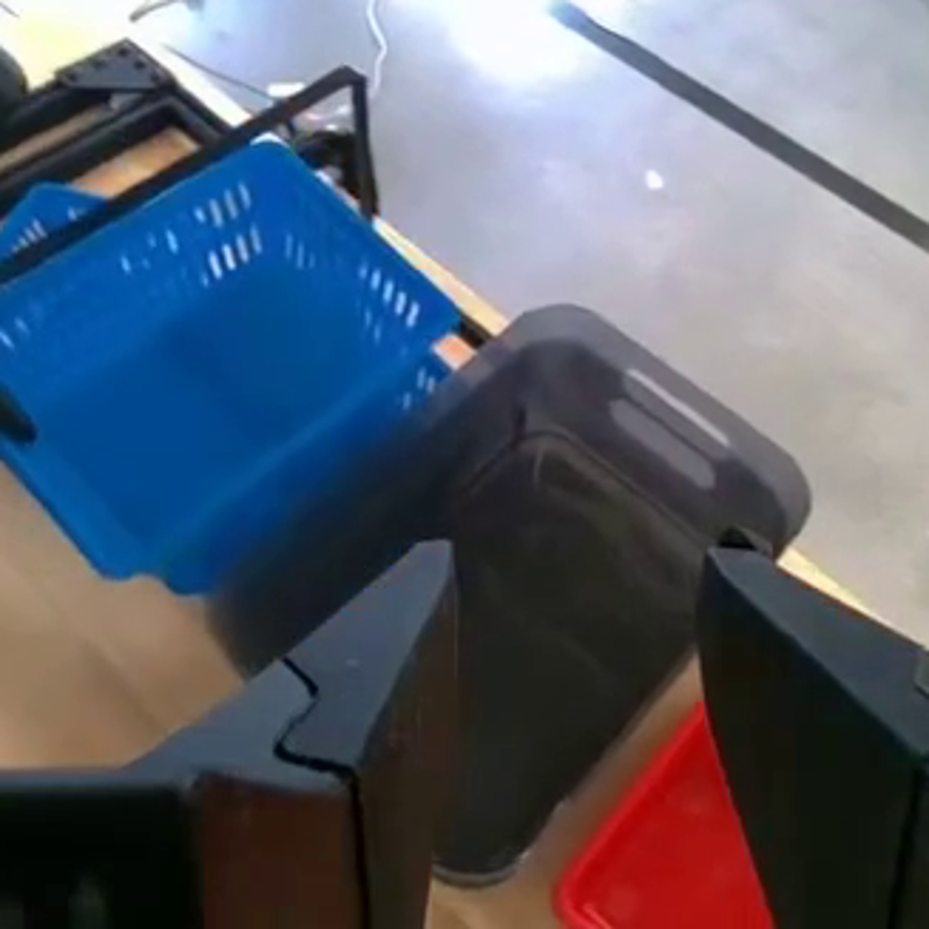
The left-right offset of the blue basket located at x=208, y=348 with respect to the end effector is 14.4 centimetres left.
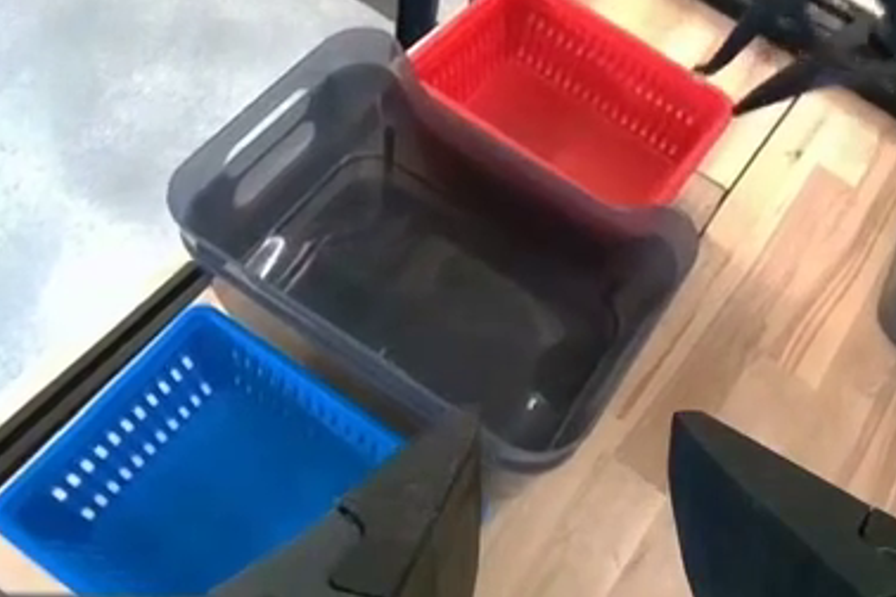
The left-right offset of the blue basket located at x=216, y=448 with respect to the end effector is 15.5 centimetres left.
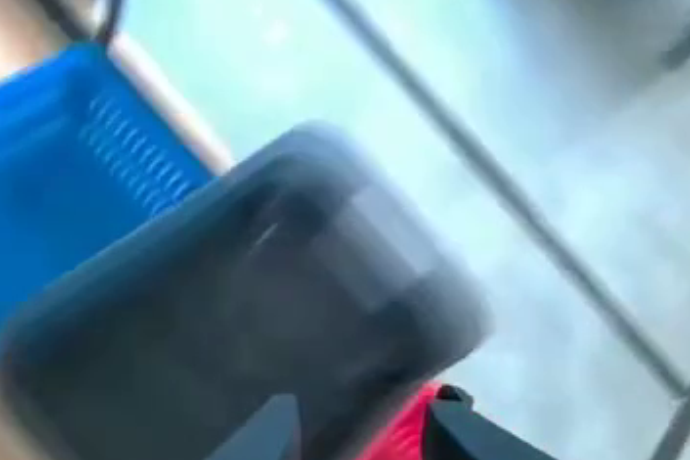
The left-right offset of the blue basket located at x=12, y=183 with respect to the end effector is 19.2 centimetres left.
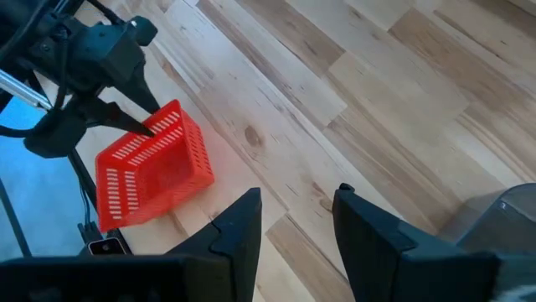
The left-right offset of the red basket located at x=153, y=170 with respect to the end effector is 18.4 centimetres left.
